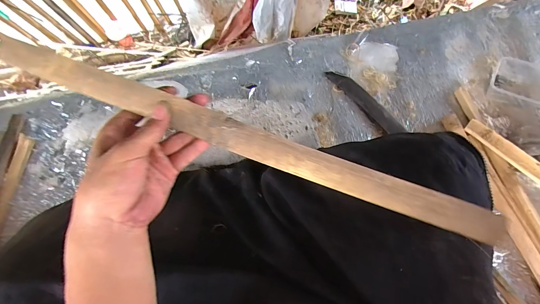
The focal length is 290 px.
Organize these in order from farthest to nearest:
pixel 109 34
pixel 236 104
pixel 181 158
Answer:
pixel 109 34, pixel 236 104, pixel 181 158

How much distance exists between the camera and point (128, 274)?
26.5cm

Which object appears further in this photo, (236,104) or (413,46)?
(413,46)

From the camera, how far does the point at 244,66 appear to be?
0.64 meters

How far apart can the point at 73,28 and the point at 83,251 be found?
1.48 m

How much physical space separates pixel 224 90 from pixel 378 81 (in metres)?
0.32

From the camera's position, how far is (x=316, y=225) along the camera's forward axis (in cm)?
33.5

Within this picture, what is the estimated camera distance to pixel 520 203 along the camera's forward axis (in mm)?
449

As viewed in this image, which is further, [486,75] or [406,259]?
[486,75]

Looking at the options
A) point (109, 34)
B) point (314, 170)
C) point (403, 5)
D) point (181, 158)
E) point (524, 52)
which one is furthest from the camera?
point (109, 34)

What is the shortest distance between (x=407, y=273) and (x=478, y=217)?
8.5 centimetres

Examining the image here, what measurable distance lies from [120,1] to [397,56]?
1.23 m

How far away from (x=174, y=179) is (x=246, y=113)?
215 millimetres

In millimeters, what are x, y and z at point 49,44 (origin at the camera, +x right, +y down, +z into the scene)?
(-1054, -520, 1461)

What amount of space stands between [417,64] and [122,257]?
61.1 cm

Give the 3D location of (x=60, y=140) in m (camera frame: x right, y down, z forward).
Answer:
(-0.391, -0.022, 0.574)

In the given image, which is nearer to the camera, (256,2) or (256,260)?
(256,260)

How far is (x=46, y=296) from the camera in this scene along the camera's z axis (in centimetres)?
31.3

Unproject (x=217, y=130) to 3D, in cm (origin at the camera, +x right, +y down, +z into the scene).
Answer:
(-4.8, -2.1, 27.6)

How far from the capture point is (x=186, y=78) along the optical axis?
63.3 cm

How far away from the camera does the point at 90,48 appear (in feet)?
4.71

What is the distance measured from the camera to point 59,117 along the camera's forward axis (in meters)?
0.60

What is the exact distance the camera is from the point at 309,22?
1191 mm
